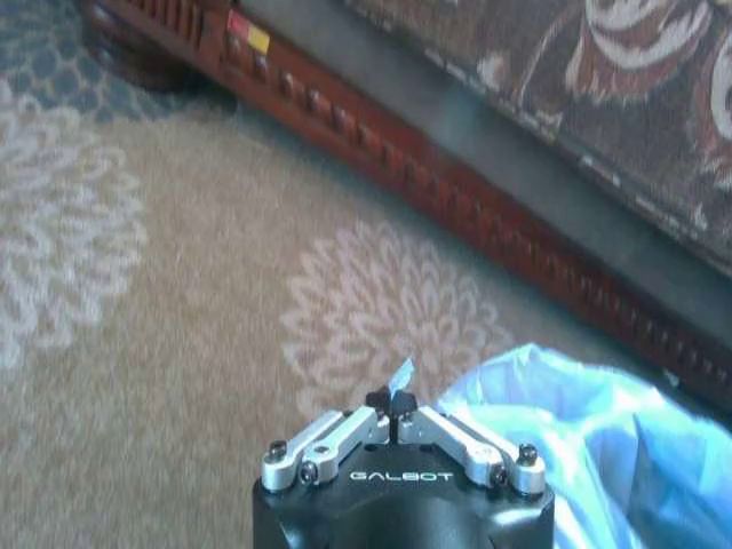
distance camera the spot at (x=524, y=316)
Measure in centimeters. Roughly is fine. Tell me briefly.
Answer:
It's 75 centimetres away.
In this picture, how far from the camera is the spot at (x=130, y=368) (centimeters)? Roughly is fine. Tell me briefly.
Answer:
I'd say 36 centimetres.
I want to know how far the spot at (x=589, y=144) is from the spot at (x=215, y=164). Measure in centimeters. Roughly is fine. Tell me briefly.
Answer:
Best guess: 51 centimetres.
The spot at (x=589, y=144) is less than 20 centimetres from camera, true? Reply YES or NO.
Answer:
NO.
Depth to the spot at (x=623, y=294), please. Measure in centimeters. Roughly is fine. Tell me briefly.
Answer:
Maybe 66 centimetres.
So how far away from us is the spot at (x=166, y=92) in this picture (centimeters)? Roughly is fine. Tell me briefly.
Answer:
The spot at (x=166, y=92) sits about 59 centimetres away.
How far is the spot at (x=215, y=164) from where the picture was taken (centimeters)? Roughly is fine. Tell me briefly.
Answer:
56 centimetres, roughly.
